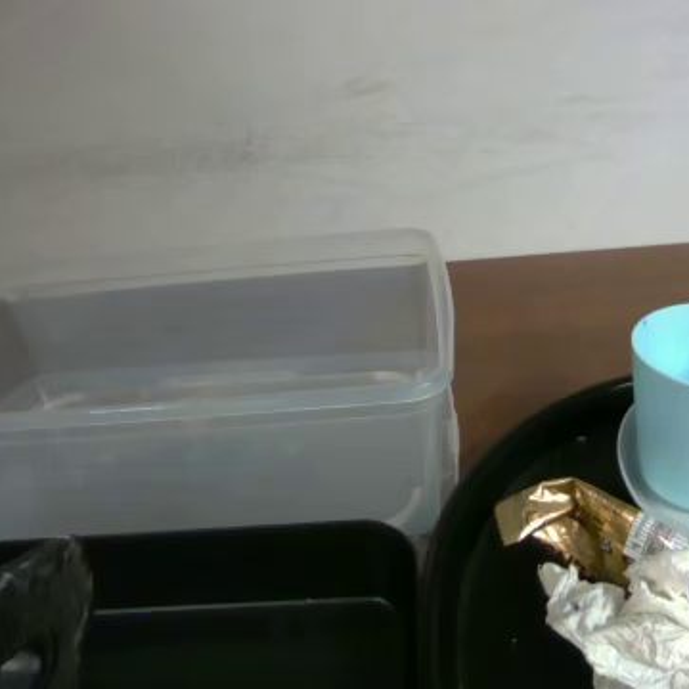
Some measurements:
Input: Quick one: fingertip distance to the white tissue near (x=636, y=634) in m?
Output: 0.15 m
Input: Relative to the gripper, is the foil wrapper near (x=563, y=513) on the left? Reply YES or NO.
Output: NO
